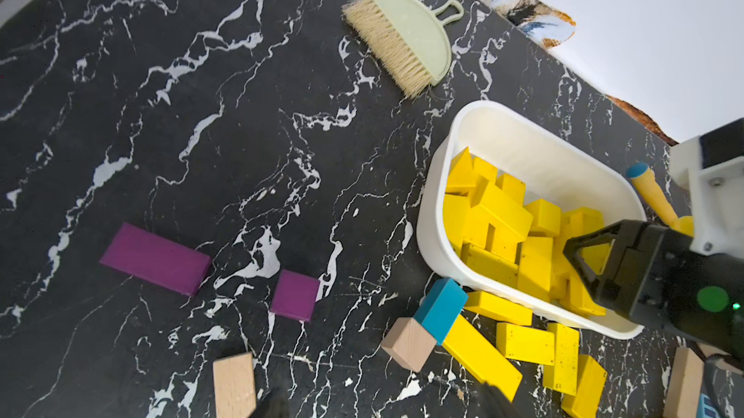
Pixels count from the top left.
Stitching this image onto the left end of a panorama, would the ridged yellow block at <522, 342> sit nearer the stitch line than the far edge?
yes
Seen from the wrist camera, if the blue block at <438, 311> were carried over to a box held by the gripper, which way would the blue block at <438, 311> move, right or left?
left
